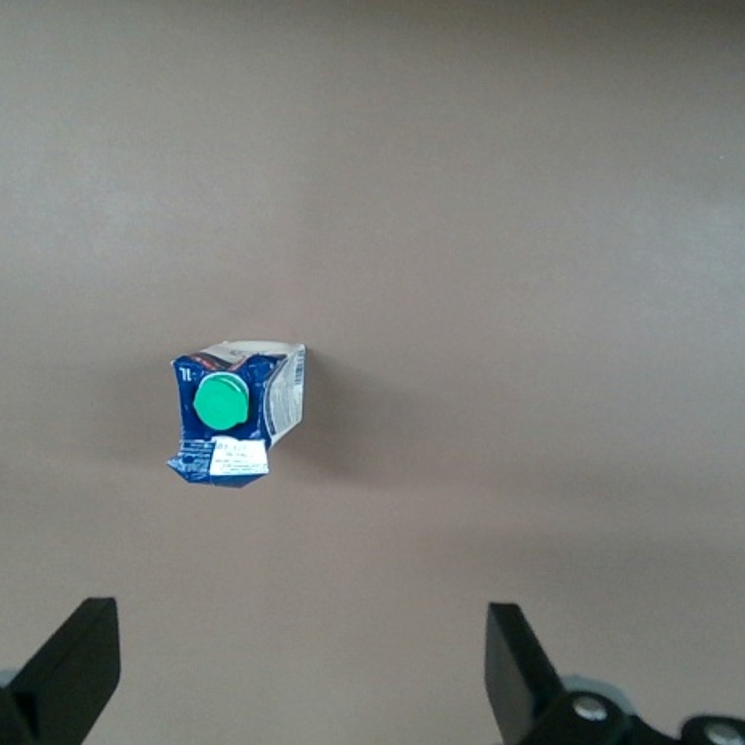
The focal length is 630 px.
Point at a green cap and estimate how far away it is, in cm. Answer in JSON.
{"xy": [222, 396], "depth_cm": 36.4}
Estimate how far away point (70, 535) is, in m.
0.59
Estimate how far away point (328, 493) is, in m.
0.58
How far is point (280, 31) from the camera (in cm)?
52.8
